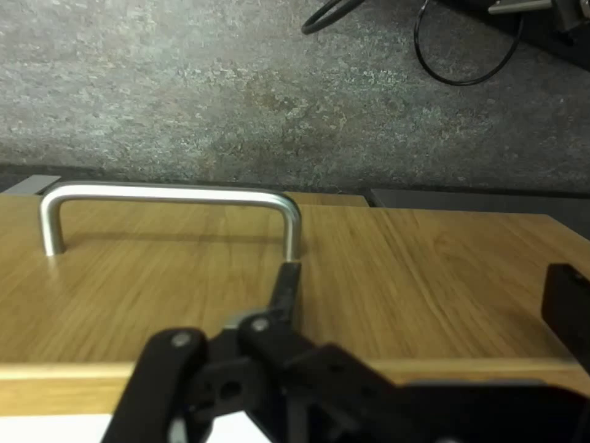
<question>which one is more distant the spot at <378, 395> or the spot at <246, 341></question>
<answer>the spot at <246, 341></answer>
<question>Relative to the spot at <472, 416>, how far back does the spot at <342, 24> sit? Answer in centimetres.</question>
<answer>78.5 cm</answer>
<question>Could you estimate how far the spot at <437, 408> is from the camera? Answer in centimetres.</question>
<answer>8.1 cm</answer>
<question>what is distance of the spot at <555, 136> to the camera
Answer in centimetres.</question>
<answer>95.9 cm</answer>
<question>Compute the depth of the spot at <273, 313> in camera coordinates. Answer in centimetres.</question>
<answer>12.5 cm</answer>
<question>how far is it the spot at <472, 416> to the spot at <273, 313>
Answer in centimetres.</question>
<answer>5.9 cm</answer>
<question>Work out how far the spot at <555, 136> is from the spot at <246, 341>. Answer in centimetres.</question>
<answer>105.7 cm</answer>
